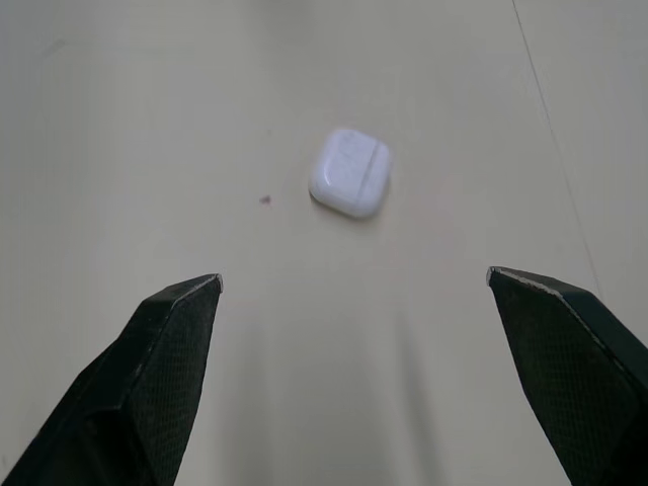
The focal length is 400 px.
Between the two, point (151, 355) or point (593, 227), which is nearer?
point (151, 355)

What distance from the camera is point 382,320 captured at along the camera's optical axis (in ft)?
0.699

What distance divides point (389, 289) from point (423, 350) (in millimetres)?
37

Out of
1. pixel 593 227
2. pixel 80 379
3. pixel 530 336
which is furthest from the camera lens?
pixel 593 227

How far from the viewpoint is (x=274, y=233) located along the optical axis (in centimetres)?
21.6

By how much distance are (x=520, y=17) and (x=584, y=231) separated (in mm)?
189

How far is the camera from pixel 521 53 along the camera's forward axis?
1.022ft

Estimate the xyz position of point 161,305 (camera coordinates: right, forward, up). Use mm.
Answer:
(-30, 74, -11)

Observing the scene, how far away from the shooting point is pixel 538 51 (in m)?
0.316

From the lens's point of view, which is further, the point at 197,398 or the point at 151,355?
the point at 197,398

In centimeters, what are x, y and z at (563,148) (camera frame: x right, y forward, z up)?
(17.7, 28.9, 7.2)

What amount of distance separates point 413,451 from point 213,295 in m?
0.150

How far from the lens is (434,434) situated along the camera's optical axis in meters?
0.197

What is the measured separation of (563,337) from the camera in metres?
0.071

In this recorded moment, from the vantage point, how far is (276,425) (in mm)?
174

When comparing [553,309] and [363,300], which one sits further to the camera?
[363,300]

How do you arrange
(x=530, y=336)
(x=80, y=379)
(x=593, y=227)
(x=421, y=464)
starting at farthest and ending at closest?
(x=593, y=227), (x=421, y=464), (x=530, y=336), (x=80, y=379)

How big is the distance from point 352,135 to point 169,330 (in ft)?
0.628

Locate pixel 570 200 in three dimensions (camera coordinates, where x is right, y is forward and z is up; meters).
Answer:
(0.173, 0.274, 0.031)

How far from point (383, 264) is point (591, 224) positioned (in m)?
0.162

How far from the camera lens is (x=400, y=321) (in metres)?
0.215

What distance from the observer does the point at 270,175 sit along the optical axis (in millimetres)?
226

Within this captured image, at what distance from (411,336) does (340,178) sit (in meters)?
0.095
